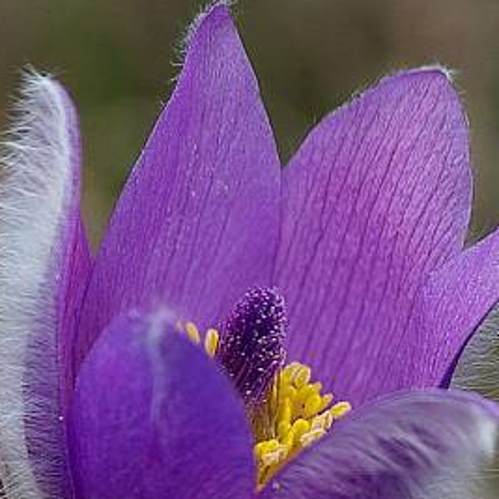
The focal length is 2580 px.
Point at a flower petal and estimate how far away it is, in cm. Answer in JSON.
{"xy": [28, 294], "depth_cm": 18.8}
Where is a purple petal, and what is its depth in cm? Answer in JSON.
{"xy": [55, 275], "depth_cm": 18.7}
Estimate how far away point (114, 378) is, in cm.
18.1
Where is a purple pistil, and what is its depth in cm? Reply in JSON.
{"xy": [255, 342], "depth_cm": 20.1}
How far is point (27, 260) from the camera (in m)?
0.189
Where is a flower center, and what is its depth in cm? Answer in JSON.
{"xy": [270, 382], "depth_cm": 20.6}
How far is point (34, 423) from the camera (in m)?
0.191
